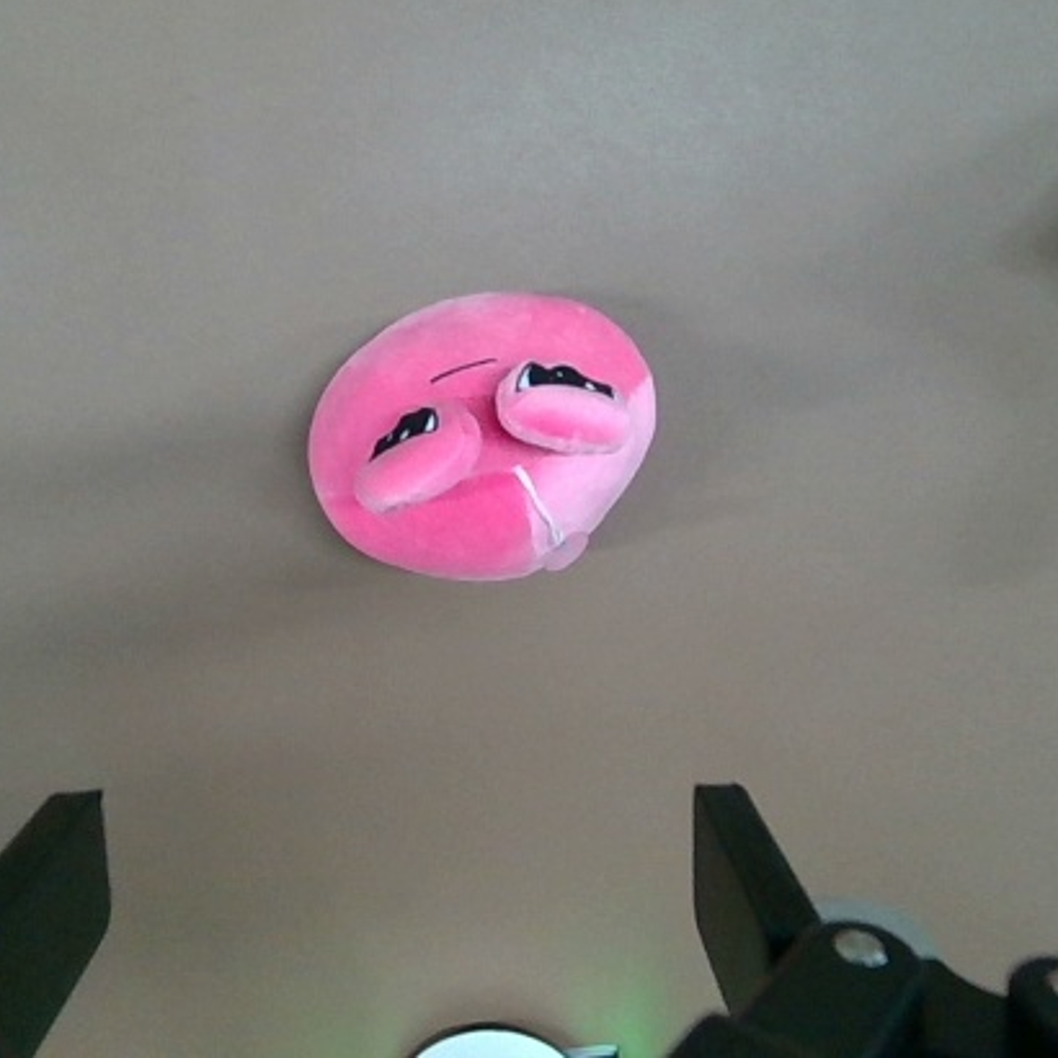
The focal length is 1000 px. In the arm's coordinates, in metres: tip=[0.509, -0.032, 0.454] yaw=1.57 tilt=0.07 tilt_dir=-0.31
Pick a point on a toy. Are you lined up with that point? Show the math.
Toy: pixel (486, 427)
Where the gripper would land: (446, 472)
Offset right in the picture ≈ 0.017 m
Offset up in the picture ≈ 0.012 m
Picture right, in the arm's axes = (cos(yaw), sin(yaw)) = (cos(1.57), sin(1.57)) = (0.001, 1.000)
Picture up, in the arm's axes = (-sin(yaw), cos(yaw)) = (-1.000, 0.001)
Move = offset right · picture right + offset up · picture up = 0.017 · (0.001, 1.000) + 0.012 · (-1.000, 0.001) = (-0.012, 0.017) m
Target = tip + move = (0.509, -0.032) + (-0.012, 0.017) = (0.497, -0.015) m
Length of the move = √((-0.012)² + 0.017²) = 0.021 m
Lined up (within 0.02 m)? 0.021 ≥ 0.02, so no
